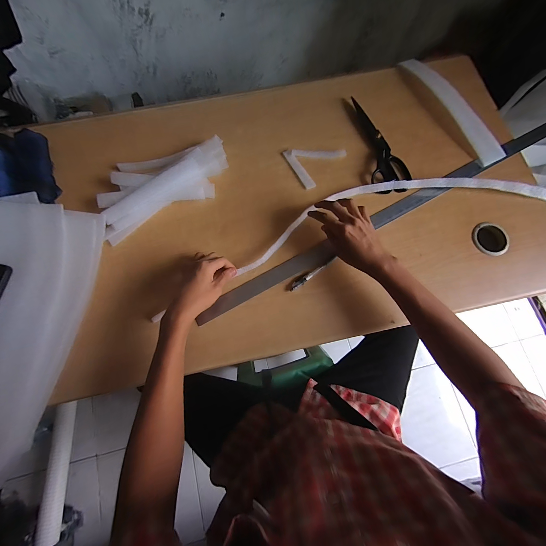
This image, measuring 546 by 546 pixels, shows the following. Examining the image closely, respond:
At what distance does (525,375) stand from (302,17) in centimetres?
190.0

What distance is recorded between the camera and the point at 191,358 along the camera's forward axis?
0.408m

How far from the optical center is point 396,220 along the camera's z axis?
1.529 ft

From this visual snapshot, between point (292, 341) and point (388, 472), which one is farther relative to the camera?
point (292, 341)

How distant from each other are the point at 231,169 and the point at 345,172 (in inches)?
9.26

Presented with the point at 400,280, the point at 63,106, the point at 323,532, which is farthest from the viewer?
the point at 63,106

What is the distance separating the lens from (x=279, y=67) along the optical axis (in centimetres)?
105.2

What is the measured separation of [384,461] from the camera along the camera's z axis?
11.32 inches

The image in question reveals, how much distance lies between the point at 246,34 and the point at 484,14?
888 millimetres

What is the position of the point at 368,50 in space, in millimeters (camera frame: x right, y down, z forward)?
(427, -990, 1064)

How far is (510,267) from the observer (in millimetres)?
459

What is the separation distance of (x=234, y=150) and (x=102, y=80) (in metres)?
0.930

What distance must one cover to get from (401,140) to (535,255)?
1.117 ft

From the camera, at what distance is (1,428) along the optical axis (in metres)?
0.337

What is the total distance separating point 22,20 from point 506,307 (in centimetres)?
224.1

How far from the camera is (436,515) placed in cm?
20.6

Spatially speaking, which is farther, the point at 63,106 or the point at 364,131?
the point at 63,106

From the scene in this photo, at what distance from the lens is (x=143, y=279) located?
44.4 cm

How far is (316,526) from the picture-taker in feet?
0.693

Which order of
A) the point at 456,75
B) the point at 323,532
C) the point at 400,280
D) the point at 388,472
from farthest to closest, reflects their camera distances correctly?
1. the point at 456,75
2. the point at 400,280
3. the point at 388,472
4. the point at 323,532

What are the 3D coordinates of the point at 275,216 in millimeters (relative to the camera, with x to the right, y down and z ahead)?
(4, -115, 488)

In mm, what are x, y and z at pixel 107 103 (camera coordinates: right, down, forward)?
(-711, -726, 1026)
